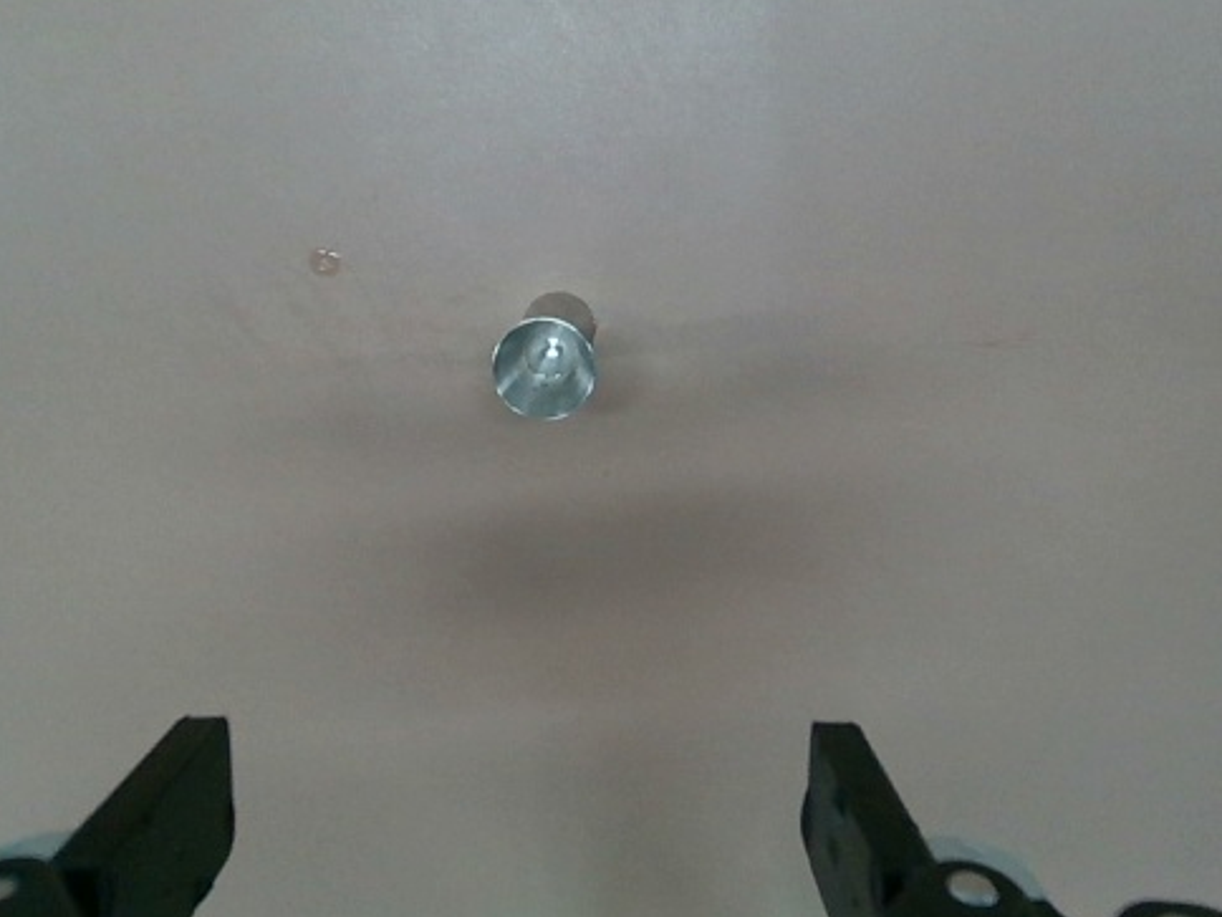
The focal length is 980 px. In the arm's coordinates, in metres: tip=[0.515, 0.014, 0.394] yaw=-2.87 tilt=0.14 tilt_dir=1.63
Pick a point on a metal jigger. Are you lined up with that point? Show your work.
Metal jigger: at (549, 365)
Going straight down, the gripper lands at: (583, 360)
Offset right in the image ≈ -0.016 m
Offset up in the image ≈ -0.002 m
Image right, in the arm's axes = (cos(yaw), sin(yaw)) = (cos(-2.87), sin(-2.87)) = (-0.963, -0.268)
Image up, in the arm's axes = (-sin(yaw), cos(yaw)) = (0.268, -0.963)
Move = offset right * image right + offset up * image up = -0.016 * (-0.963, -0.268) + (-0.002) * (0.268, -0.963) = (0.015, 0.006) m
Target = tip + move = (0.515, 0.014) + (0.015, 0.006) = (0.530, 0.020) m
Distance to move = sqrt(0.015^2 + 0.006^2) = 0.016 m
Lined up (within 0.02 m)? 0.016 < 0.02, so yes
